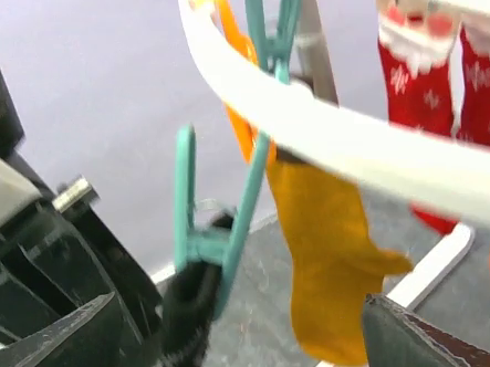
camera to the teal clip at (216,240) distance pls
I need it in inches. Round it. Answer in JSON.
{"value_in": 6}
